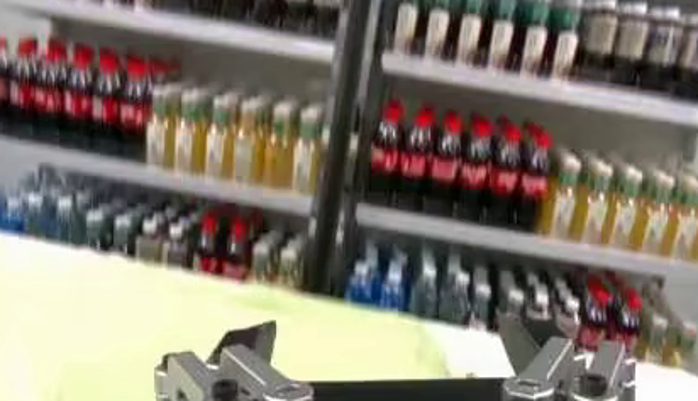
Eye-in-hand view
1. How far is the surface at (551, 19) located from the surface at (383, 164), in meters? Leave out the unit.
0.51
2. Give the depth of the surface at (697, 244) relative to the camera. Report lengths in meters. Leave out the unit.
1.25
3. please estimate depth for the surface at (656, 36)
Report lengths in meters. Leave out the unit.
1.22
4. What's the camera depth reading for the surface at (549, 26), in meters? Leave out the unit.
1.26
